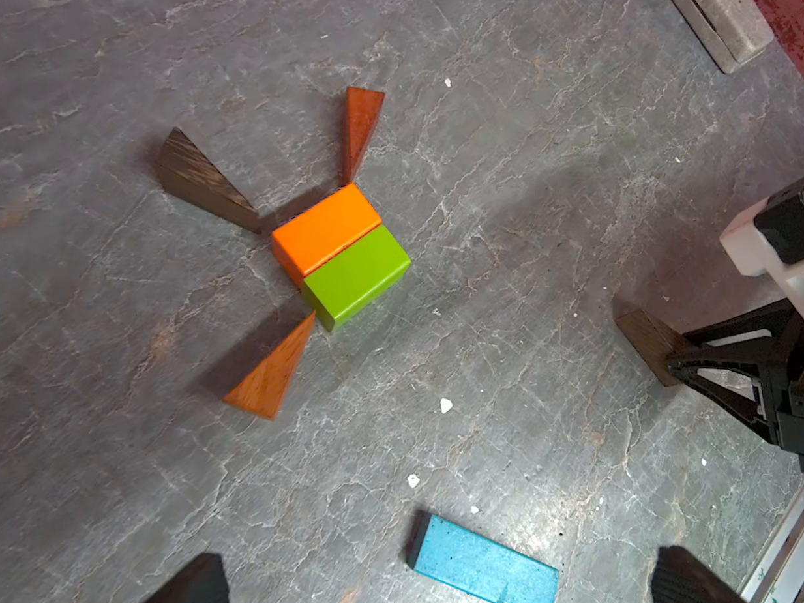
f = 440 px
1. Shift needed to aim at the dark brown wedge located at column 199, row 182, excluding any forward motion (m)?
0.13 to the left, 0.04 up
2. What's the camera depth reading for the reddish wedge located at column 360, row 127 (m)? Number only.
0.29
3. How far does the orange-brown wedge located at column 269, row 373 sit from the gripper fingertips (m)? Number only.
0.16
4. Where does the green block located at column 354, row 270 sit laterally compared with the fingertips (m)?
0.05 to the left
5. Must the jaws be moved left so they line up with the blue bar located at column 483, row 568?
no
